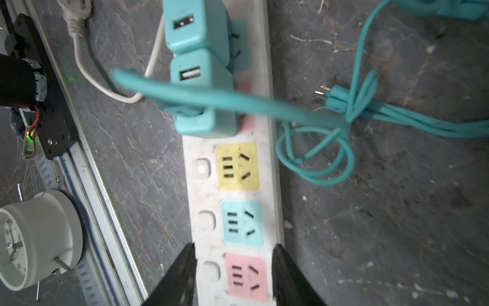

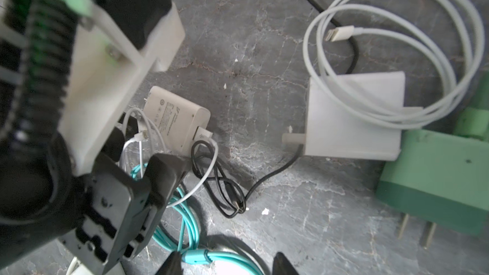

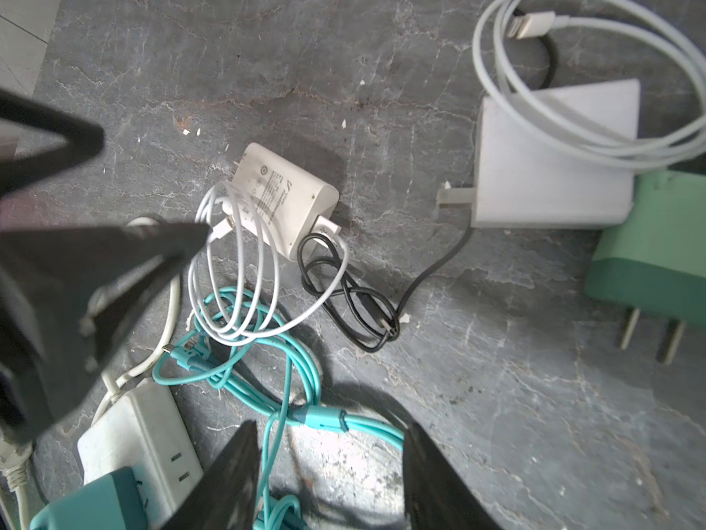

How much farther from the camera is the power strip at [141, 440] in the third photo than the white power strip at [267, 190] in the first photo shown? 2.9 inches.
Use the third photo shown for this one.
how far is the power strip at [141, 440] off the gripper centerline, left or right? Left: 5.0 inches.
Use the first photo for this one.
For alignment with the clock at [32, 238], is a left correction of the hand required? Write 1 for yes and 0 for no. 1
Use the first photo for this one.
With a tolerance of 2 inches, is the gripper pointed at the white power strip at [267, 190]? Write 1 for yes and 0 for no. 1
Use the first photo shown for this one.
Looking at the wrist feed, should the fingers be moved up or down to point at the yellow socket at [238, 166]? Up.
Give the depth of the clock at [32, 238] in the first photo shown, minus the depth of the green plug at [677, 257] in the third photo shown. 4.1 inches.
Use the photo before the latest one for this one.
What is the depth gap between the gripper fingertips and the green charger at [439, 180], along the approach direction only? 0.8 inches.
